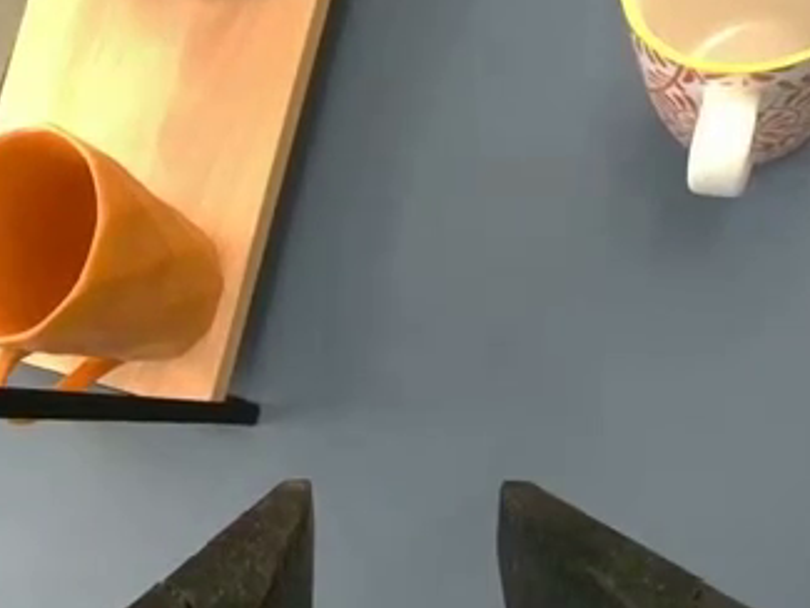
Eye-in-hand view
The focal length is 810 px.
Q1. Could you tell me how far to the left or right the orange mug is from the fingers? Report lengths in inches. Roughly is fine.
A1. 5in left

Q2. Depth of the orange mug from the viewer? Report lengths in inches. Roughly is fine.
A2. ~14in

